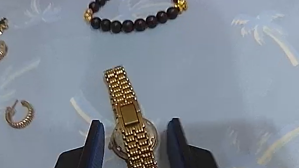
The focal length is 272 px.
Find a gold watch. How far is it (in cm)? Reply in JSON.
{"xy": [136, 140], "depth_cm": 12.6}
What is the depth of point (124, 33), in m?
0.18
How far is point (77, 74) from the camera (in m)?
0.17
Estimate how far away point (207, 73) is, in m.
0.15
